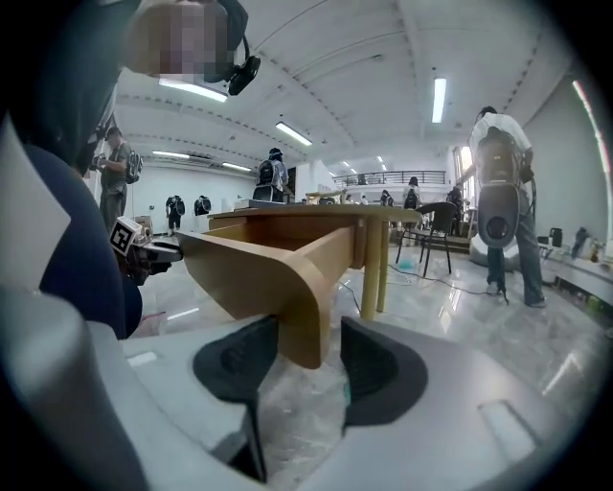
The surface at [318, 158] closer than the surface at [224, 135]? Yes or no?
no
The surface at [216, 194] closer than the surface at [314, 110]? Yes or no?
no
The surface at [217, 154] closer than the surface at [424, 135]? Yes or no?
no
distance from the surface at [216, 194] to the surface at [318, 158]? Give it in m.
About 4.00 m apart.
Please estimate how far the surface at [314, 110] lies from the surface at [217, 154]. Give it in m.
It comes to 3.52 m.
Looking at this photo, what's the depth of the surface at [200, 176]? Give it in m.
The depth is 4.38 m.
